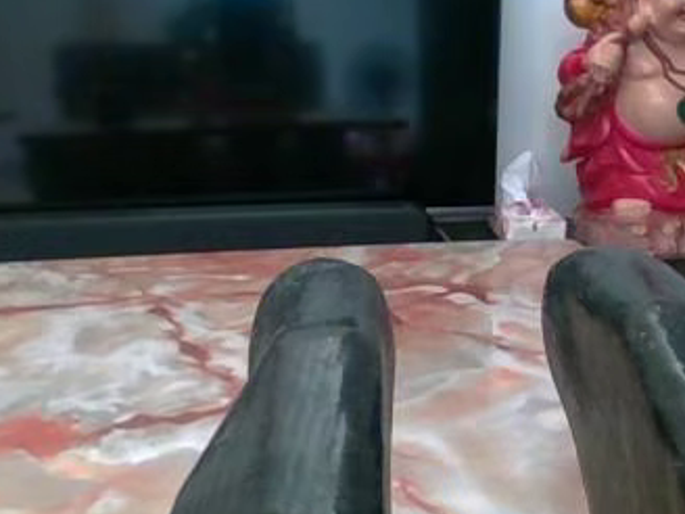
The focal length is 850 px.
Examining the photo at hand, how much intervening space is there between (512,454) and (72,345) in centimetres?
33.0

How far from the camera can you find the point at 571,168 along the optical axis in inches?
58.16

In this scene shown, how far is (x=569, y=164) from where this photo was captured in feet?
4.843

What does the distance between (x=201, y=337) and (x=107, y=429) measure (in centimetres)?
14.1

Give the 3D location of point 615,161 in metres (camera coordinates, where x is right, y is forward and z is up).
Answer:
(0.429, 1.317, 0.149)

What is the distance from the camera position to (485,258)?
772 millimetres

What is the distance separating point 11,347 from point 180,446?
0.218 metres

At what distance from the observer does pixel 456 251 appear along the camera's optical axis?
792mm

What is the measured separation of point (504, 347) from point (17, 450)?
1.003 ft

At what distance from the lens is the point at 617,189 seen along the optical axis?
4.315ft

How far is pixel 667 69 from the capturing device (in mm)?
1276

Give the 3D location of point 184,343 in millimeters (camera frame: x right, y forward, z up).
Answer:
(-109, 581, -61)

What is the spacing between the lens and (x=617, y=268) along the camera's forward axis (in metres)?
0.090

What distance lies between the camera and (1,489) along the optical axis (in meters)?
0.404

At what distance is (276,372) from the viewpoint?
3.06 inches

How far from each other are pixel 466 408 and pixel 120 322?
29.1 cm

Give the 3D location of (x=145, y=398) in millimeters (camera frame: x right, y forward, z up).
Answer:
(-117, 497, -84)

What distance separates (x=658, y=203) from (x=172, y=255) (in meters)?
0.819
